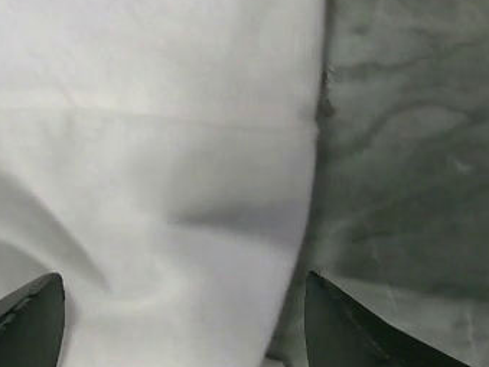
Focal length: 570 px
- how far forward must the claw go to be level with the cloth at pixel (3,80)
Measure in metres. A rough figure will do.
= 0.06
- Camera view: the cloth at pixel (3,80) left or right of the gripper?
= left
